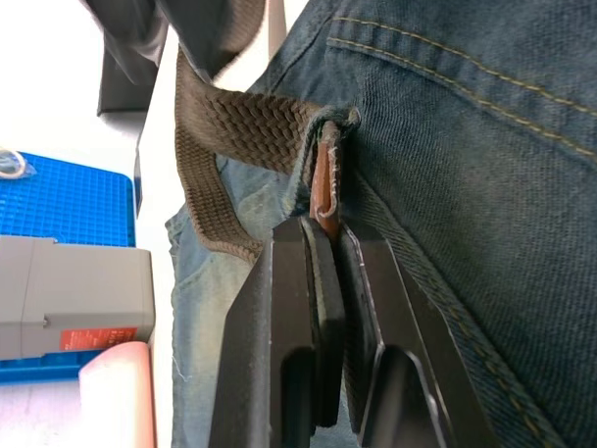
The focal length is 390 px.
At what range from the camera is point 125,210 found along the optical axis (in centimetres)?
63.7

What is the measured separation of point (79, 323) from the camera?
0.402m

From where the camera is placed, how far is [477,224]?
3.56 inches

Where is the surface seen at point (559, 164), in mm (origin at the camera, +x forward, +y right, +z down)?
(77, 52, -12)

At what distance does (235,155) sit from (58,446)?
50.6 centimetres

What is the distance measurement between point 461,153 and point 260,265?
0.195ft

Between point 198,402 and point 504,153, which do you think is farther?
point 198,402

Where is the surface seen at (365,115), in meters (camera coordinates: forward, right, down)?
(0.118, 0.020, -0.033)

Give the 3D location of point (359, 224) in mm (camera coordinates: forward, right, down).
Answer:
(80, 12, 0)

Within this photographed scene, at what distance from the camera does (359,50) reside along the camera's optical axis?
12.2cm

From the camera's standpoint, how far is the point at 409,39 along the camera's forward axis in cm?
10.9

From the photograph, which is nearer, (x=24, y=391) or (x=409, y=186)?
(x=409, y=186)

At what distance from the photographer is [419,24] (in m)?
0.107

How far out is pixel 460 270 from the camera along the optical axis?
93 millimetres

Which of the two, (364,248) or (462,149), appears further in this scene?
(462,149)

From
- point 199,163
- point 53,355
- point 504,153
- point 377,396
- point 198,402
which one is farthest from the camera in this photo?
point 53,355

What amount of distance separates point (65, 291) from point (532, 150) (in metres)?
0.456

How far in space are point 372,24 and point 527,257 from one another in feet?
0.272

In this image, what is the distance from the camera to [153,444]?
1.185 ft

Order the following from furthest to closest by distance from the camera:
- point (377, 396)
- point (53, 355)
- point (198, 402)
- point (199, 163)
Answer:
point (53, 355) → point (198, 402) → point (199, 163) → point (377, 396)

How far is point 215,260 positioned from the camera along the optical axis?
0.240 metres

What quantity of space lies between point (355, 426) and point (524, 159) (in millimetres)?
65

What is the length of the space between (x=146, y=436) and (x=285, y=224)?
0.372m
